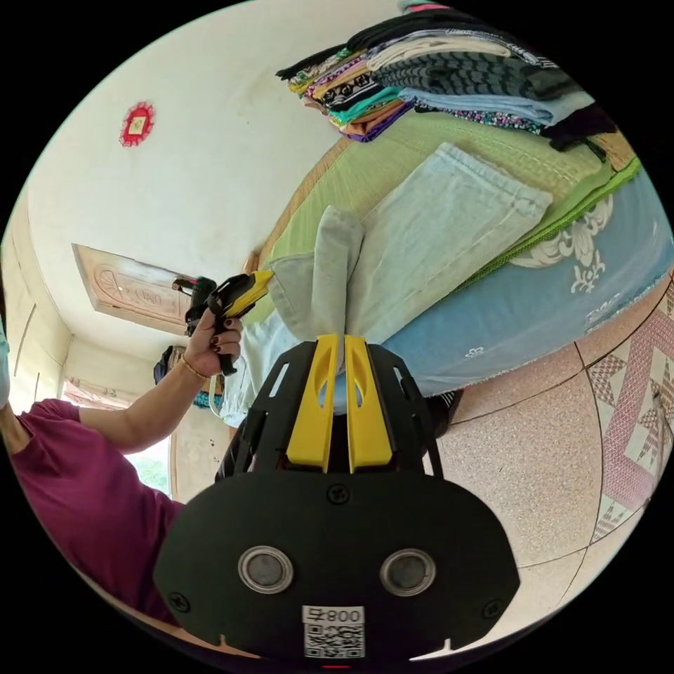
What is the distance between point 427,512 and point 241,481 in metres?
0.054

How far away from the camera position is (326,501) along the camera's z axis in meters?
0.043

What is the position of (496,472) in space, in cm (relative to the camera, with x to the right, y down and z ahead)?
(52.1, 42.8, 44.5)

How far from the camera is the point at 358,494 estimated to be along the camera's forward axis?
0.045 m

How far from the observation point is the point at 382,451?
0.061 m

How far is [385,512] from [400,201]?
0.335 metres

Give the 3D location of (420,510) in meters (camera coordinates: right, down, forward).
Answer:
(0.022, 0.046, 0.040)

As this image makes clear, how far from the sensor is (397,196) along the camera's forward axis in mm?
245

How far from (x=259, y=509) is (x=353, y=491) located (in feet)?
0.087

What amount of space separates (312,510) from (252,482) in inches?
0.75

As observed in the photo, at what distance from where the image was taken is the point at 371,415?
73 mm

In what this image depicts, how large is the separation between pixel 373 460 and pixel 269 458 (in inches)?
1.38

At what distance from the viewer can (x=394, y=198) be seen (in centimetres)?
25.1

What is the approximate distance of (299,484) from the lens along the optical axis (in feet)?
0.153

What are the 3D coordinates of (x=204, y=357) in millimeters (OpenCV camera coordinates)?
(-216, 21, 274)

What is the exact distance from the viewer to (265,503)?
1.62 inches

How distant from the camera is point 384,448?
6.2 centimetres
